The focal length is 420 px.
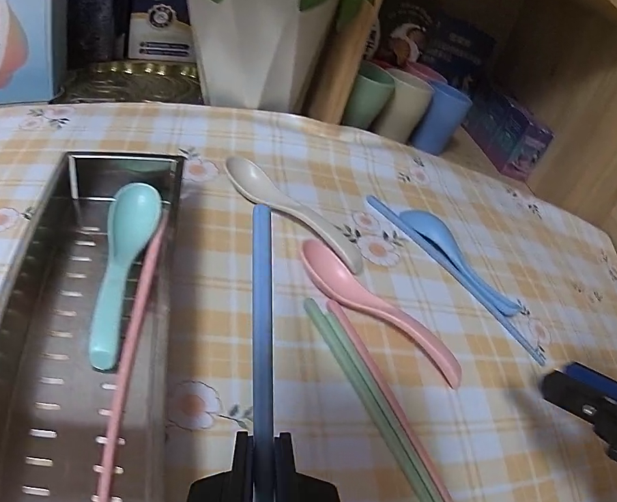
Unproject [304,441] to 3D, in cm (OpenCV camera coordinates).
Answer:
(-0.1, 10.4, 21.4)

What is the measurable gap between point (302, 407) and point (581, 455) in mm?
245

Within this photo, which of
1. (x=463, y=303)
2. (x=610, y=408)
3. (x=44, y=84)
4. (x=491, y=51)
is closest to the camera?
(x=610, y=408)

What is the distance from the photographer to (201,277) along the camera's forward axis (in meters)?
0.279

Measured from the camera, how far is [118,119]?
0.413 metres

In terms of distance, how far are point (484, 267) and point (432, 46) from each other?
0.490m

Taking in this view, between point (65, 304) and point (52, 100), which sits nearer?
point (65, 304)

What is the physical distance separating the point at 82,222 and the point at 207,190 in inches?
4.34

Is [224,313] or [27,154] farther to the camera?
[27,154]

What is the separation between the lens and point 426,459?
22.3 cm

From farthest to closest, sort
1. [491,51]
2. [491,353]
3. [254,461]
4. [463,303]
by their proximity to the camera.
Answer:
[491,51], [463,303], [491,353], [254,461]

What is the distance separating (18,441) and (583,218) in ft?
2.639

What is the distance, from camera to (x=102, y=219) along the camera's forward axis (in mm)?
293

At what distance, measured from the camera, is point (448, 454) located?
233mm

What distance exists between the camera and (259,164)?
1.335ft

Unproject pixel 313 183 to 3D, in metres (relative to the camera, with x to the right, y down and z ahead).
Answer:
(0.006, -0.066, 0.407)

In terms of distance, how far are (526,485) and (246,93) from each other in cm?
46.9

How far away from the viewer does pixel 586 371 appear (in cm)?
22.9

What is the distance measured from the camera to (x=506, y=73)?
2.470 ft

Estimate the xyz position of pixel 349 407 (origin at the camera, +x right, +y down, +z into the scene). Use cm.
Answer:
(2.6, 9.2, 23.7)

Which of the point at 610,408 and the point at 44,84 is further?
the point at 44,84

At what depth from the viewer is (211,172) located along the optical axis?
375mm

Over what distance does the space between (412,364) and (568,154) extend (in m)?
0.551
